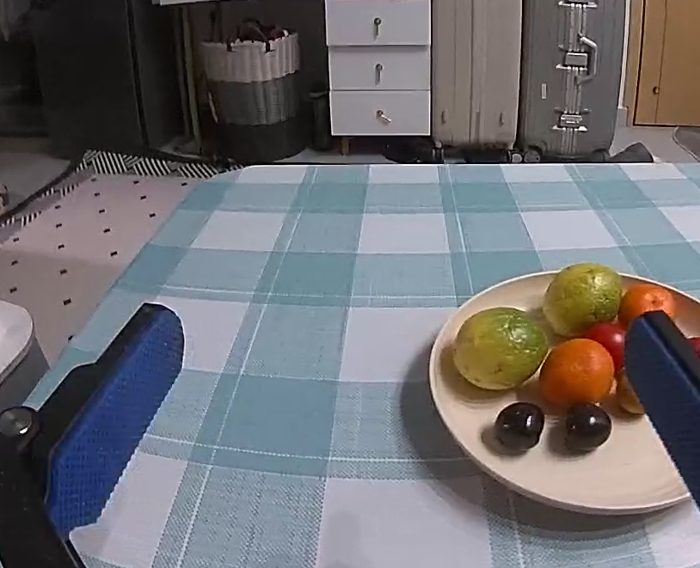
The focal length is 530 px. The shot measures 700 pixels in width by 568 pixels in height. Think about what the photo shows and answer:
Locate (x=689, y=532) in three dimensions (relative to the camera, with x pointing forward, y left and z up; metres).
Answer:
(0.197, -0.153, -0.132)

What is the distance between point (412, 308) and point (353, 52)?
1438 mm

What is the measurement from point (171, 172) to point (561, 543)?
1790 mm

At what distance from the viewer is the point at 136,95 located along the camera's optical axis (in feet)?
5.69

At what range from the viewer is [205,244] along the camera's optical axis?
0.46m

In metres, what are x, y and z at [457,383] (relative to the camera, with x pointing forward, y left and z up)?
(0.296, -0.059, -0.059)

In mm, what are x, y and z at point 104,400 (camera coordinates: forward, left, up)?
(84, 42, -22)

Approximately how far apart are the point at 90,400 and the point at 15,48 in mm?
2455

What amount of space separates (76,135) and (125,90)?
331 millimetres

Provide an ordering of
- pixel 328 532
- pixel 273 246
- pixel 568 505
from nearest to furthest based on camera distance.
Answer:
pixel 568 505, pixel 328 532, pixel 273 246

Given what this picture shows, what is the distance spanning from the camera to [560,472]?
241 mm

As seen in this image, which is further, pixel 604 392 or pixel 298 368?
pixel 298 368

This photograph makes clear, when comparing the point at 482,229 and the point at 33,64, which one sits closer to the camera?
the point at 482,229

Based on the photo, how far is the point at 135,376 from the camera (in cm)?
9.7

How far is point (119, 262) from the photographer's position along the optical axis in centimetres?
130.2

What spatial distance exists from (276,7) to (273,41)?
364mm

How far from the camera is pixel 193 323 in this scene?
1.205 ft

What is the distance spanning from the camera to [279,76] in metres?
1.68

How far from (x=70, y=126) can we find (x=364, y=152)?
118.9 centimetres

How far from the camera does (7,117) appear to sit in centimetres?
201.1

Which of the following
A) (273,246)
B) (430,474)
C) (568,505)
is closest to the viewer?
(568,505)

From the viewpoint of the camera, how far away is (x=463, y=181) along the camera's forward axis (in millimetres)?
552

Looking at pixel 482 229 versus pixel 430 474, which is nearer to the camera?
pixel 430 474
